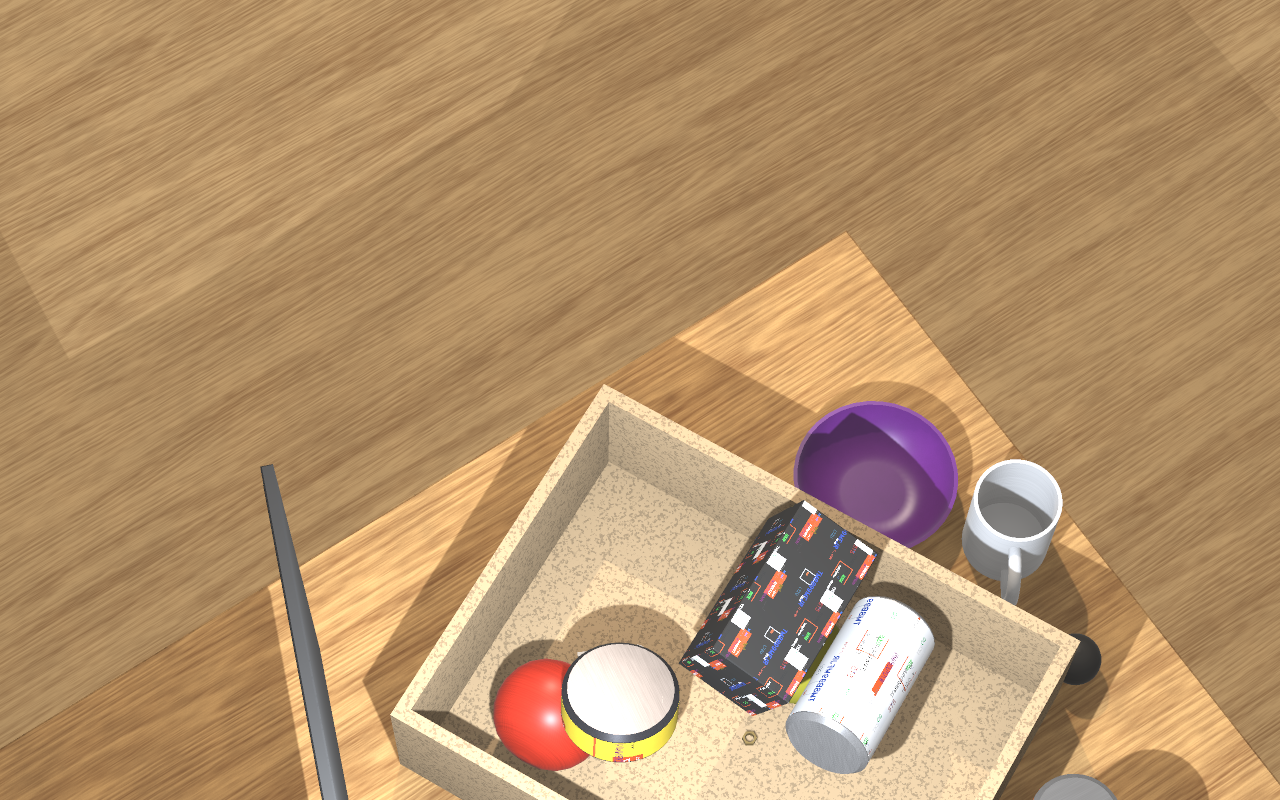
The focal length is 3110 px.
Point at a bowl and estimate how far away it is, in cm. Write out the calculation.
Location: (880, 469)
Edge pixels: (813, 426), (953, 502)
Size in the image = sqrt((953 - 813)^2 + (502 - 426)^2) = 159 px
Physical size ≈ 12.3 cm
Distance from the camera = focal length * physical size / size in the image = 3110 * 12.3 / 159 = 240.6 cm
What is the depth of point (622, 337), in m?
3.46
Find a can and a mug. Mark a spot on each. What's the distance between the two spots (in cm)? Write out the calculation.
Can: at (620, 702), depth ≈ 221.9 cm
Mug: at (1011, 523), depth ≈ 240.5 cm
Difference across the image ≈ 32.5 cm
Depth difference = 240.5 - 221.9 = 18.6 cm
Straight-line distance = sqrt(difference across the image^2 + depth difference^2) = sqrt(32.5^2 + 18.6^2) = 37.4 cm
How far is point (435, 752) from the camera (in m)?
2.24
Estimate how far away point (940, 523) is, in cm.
237.1
